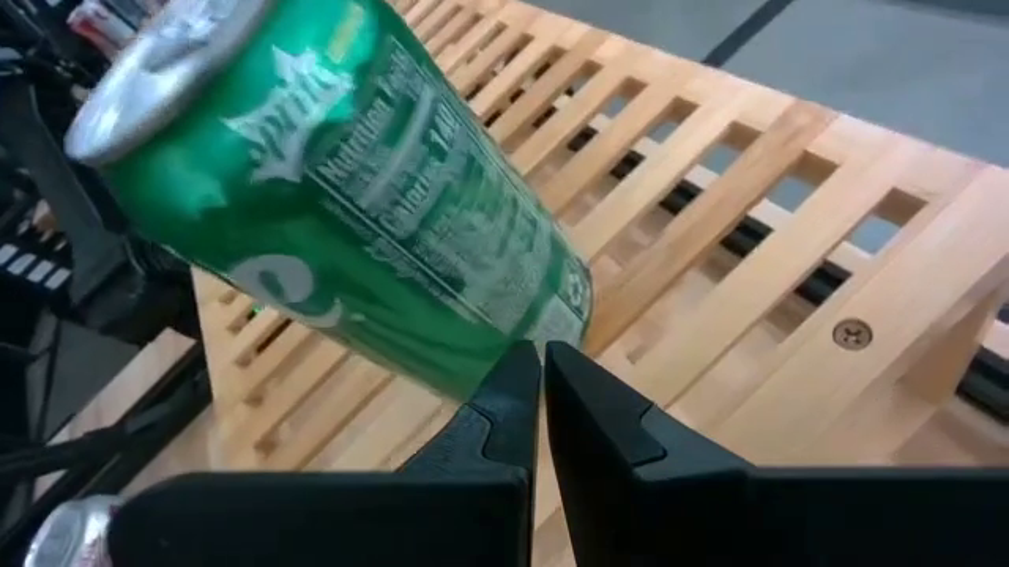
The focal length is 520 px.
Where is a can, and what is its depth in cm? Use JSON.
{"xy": [341, 237], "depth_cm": 9.2}
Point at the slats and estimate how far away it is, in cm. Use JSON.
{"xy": [711, 237], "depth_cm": 15.7}
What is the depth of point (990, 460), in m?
0.224
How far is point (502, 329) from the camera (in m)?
0.128
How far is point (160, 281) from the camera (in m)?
0.433
